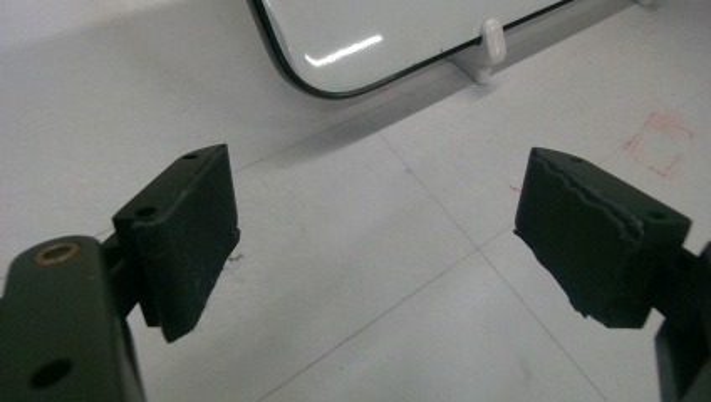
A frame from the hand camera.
**Question:** Give me the depth of the spot at x=550, y=77. In centimeters, please. Tell me briefly.
**Answer:** The camera depth at the spot at x=550, y=77 is 22.4 cm.

**Question:** Give me the range from the camera to the spot at x=626, y=220. In centimeters, please. Use a full sentence.
**Answer:** Along the camera's viewing axis, the spot at x=626, y=220 is 6.9 cm out.

**Question:** How much distance separates the camera from the spot at x=413, y=36? In centimeters, please. Use a full sentence.
**Answer:** The estimated depth of the spot at x=413, y=36 from the camera is 17.3 cm.

**Question:** Report the depth value at the spot at x=458, y=287. In centimeters, please. Use a full sentence.
**Answer:** The z-distance from the camera to the spot at x=458, y=287 is 15.2 cm.

**Question:** How far apart are the spot at x=626, y=220 and the spot at x=550, y=77 in real space, point to point? In centimeters, please. Use a full sentence.
**Answer:** The distance from the spot at x=626, y=220 to the spot at x=550, y=77 is 18.7 cm.

**Question:** How far from the camera would you say the spot at x=576, y=211 is? In centimeters, please. Use a full sentence.
**Answer:** The range from the camera to the spot at x=576, y=211 is 8.0 cm.

**Question:** How far is the spot at x=116, y=151 from where the picture was taken? In centimeters, please. Use a full sentence.
**Answer:** The distance between the lens and the spot at x=116, y=151 is 17.3 cm.

**Question:** Estimate the camera's range to the spot at x=488, y=191. In centimeters, please. Use a full sentence.
**Answer:** The spot at x=488, y=191 lies at roughly 17.8 cm from the camera.

